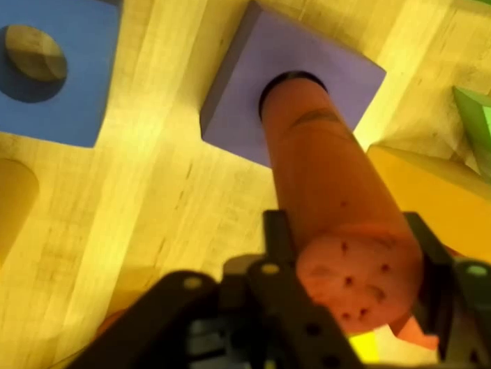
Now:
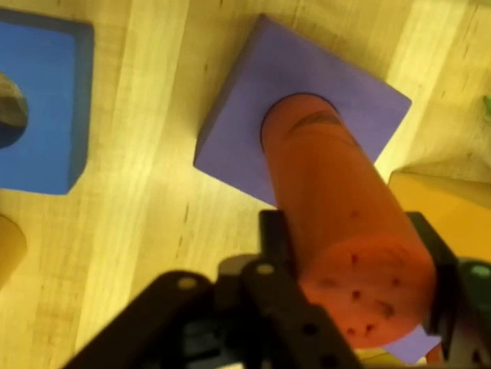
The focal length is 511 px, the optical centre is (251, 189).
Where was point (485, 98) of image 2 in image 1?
[453, 88]
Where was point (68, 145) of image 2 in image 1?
[100, 104]
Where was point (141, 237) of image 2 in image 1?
[147, 189]
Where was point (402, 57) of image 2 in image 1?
[390, 47]
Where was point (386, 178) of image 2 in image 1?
[368, 154]
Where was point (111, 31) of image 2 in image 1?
[139, 1]
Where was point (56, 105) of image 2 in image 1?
[93, 67]
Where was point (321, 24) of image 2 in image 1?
[326, 12]
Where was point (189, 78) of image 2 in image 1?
[205, 50]
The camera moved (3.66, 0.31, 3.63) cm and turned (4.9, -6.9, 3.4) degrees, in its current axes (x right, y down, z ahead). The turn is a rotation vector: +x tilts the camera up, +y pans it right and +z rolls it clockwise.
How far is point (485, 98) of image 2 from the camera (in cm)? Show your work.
In image 1: (453, 88)
Lens distortion: small
Corrected for the turn = (453, 88) rotated by (-4.9, 6.9, -3.4) degrees = (519, 114)
Shift in x = 519 - 485 = 34 px
Pixels from centre = 519 - 251 = 268 px
Depth = (focal length * move right - pixels from centre * move ahead) / shift = (511 * 3.66 - 268 * 3.63) / 34 = (1870.26 - 972.84) / 34 = 897.42 / 34 = 26.4 cm
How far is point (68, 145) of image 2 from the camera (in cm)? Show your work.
In image 1: (100, 104)
Lens distortion: small
Corrected for the turn = (100, 104) rotated by (-4.9, 6.9, -3.4) degrees = (163, 157)
Shift in x = 163 - 68 = 95 px
Pixels from centre = 163 - 251 = -88 px
Depth = (focal length * move right - pixels from centre * move ahead) / shift = (511 * 3.66 - (-88) * 3.63) / 95 = (1870.26 - (-319.44)) / 95 = 2189.7 / 95 = 23.0 cm
